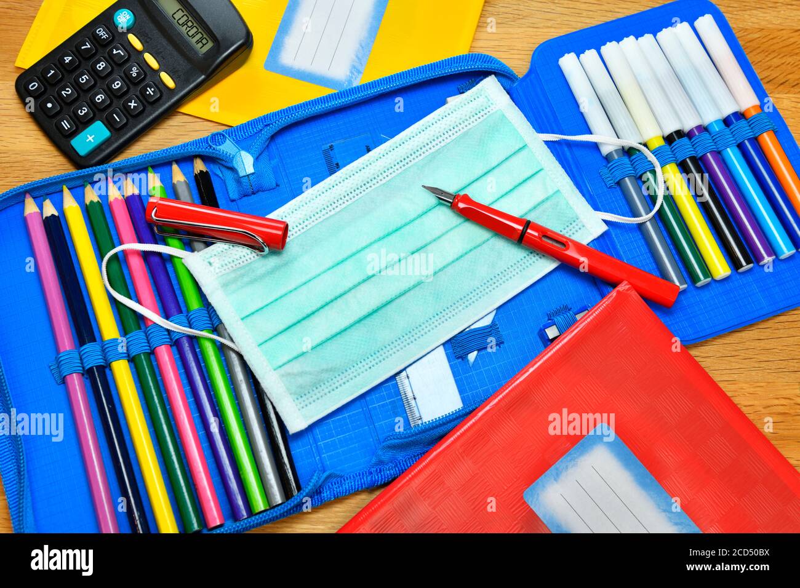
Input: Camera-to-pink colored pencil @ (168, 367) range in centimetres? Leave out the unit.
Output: 45.2
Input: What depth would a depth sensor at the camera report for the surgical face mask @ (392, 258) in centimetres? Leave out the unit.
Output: 46.6
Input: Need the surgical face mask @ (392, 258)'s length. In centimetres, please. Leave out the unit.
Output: 19.7
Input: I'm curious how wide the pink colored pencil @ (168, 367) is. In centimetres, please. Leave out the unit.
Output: 0.8
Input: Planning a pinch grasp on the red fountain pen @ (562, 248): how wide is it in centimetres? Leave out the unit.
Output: 1.1
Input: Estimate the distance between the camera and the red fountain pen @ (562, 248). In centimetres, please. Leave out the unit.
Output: 46.8
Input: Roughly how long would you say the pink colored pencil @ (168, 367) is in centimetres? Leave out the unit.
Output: 16.7
